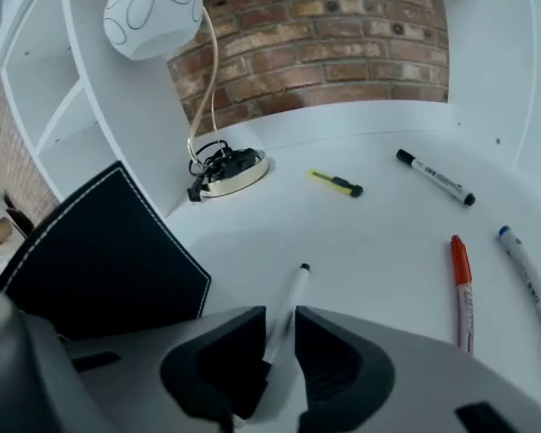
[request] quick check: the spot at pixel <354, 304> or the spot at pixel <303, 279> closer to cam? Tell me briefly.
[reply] The spot at pixel <354, 304>, I think.
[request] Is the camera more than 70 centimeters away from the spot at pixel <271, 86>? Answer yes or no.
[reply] No
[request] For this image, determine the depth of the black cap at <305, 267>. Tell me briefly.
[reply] I'd estimate 12.9 centimeters.
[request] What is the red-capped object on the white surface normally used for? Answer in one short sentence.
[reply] It is normally used for writing or drawing.
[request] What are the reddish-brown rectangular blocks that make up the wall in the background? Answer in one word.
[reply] Bricks
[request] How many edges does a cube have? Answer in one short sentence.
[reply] A cube has twelve edges.
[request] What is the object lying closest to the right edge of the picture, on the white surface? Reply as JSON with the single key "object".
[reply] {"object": "marker with a blue cap"}
